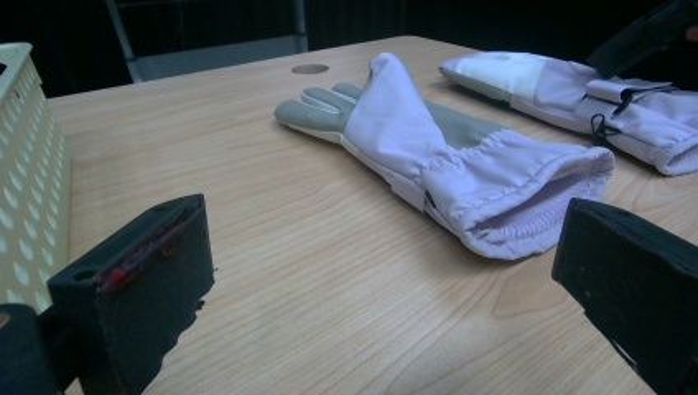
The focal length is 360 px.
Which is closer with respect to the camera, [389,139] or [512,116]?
[389,139]

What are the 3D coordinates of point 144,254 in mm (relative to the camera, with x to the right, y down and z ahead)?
(-38, 10, 65)

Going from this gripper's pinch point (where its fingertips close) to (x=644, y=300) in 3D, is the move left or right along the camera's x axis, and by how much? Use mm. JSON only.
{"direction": "right", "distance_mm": 46}

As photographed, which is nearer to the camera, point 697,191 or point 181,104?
point 697,191

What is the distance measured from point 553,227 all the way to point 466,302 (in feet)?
0.231

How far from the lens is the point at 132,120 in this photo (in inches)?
13.47

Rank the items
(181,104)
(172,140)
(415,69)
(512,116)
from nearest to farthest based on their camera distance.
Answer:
(172,140), (512,116), (181,104), (415,69)

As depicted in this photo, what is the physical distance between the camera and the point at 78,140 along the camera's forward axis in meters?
0.310

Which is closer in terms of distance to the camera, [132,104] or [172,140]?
[172,140]

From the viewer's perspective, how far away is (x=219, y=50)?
113.5 centimetres

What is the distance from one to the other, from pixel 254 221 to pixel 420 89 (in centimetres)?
26.6

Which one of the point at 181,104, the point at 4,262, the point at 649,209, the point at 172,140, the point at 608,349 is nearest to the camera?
the point at 4,262

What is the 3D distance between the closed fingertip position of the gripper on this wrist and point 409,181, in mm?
95

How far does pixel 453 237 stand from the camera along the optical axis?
0.644ft

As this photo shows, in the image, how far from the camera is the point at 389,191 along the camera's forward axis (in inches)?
9.20

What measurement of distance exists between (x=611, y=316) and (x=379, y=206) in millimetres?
153

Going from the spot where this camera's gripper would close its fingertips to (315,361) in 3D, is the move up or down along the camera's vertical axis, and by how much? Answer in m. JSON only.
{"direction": "down", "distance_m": 0.056}

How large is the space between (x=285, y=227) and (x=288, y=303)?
0.180 feet

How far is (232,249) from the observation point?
0.191 meters

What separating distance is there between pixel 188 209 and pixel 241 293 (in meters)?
0.096

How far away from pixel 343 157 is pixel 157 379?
0.185 meters

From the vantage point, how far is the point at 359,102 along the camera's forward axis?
0.257m

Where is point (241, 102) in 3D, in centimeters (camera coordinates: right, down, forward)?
(-11.5, -10.1, 37.9)

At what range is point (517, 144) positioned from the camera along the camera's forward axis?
0.203m

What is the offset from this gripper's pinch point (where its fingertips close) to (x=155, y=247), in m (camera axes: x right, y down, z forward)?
(-0.047, 0.002, -0.045)

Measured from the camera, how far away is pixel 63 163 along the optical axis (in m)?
0.240

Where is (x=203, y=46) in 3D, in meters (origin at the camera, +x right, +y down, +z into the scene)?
(-0.486, -0.503, 1.183)
